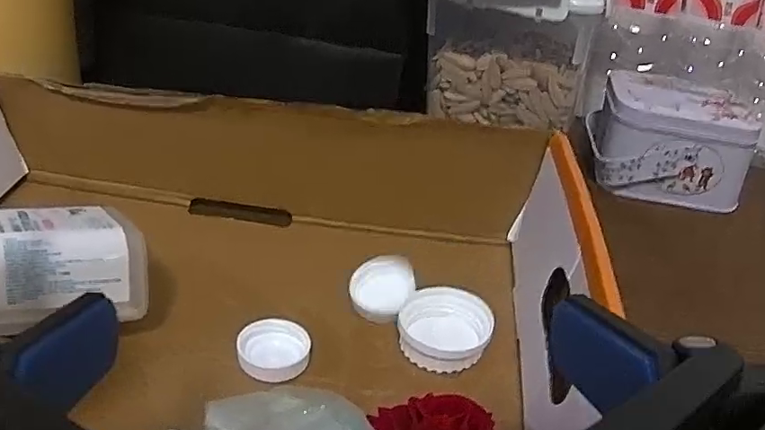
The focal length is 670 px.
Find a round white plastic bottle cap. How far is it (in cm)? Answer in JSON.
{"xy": [273, 350], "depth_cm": 25.7}
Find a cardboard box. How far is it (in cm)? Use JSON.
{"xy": [258, 205], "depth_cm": 36.2}
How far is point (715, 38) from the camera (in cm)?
42.2
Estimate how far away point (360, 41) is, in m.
0.442
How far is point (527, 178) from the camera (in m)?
0.328
